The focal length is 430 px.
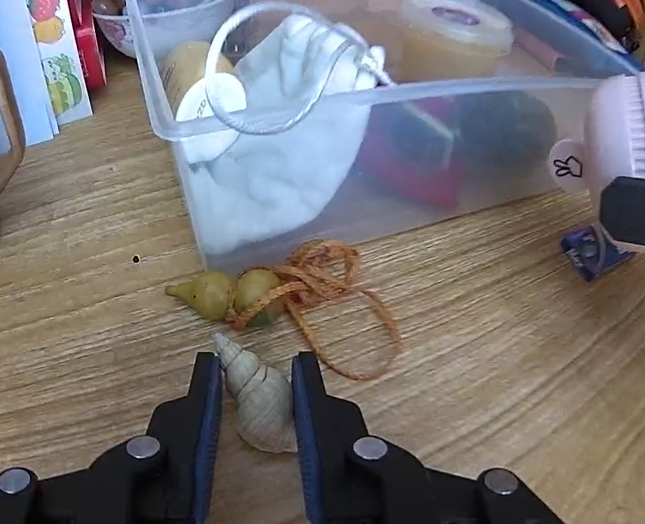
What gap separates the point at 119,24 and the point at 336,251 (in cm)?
19.9

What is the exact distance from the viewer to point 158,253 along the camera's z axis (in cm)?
16.6

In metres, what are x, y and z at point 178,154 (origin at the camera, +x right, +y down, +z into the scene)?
(-0.038, -0.029, 0.107)

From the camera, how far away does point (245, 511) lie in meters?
0.109

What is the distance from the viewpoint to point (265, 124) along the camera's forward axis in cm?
10.8

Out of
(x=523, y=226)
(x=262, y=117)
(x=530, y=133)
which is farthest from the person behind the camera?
(x=523, y=226)

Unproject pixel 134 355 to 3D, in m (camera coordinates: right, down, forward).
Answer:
(-0.064, 0.033, 0.136)

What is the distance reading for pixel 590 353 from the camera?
15.5cm

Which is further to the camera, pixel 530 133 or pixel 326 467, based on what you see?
pixel 530 133

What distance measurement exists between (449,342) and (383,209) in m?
0.056

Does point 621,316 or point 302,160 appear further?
point 621,316

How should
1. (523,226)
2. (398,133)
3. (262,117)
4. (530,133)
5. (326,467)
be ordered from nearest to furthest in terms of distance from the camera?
1. (326,467)
2. (262,117)
3. (398,133)
4. (530,133)
5. (523,226)

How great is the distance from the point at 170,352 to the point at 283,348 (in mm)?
39

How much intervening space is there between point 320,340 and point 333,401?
52 mm

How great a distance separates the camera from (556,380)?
14.7 cm

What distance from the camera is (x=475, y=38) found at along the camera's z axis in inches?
7.60

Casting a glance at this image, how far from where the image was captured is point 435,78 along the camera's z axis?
219 millimetres

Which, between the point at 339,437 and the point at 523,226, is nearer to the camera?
the point at 339,437

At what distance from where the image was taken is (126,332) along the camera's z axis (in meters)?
0.141

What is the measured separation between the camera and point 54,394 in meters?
0.121

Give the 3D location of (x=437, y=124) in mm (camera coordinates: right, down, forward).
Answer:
(40, -46, 136)

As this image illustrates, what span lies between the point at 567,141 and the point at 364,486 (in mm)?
134

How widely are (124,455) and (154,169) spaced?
0.161 m
